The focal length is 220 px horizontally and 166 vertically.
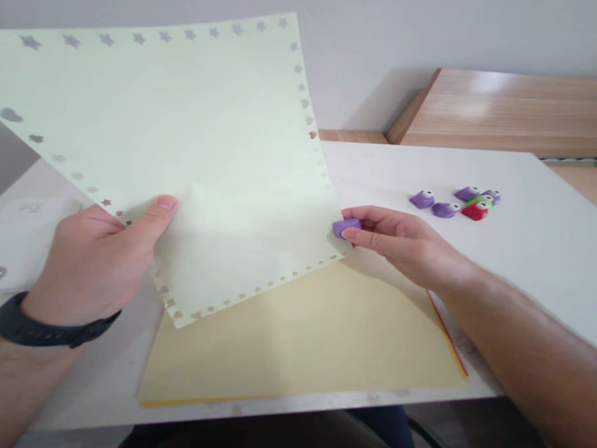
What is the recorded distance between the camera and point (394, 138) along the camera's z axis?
0.952 meters

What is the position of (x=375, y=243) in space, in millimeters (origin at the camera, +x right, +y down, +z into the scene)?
(72, 23, 215)

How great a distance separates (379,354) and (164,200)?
0.292m

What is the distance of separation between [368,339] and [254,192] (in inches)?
9.46

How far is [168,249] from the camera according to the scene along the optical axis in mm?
202

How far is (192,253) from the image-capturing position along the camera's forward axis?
20.9 cm

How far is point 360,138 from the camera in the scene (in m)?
0.992

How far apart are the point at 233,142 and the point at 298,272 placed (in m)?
0.190

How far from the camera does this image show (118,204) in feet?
0.579

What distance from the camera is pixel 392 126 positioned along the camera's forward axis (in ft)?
3.148

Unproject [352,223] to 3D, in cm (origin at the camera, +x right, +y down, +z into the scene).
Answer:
(6.0, -0.1, 25.2)

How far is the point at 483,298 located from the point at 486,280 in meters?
0.021

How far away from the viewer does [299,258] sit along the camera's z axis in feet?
0.826

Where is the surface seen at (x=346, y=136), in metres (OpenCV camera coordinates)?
(0.213, -0.523, 0.972)

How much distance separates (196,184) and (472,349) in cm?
36.6

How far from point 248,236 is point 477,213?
1.212 feet

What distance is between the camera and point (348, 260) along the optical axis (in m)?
0.298

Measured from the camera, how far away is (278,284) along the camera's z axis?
0.247m
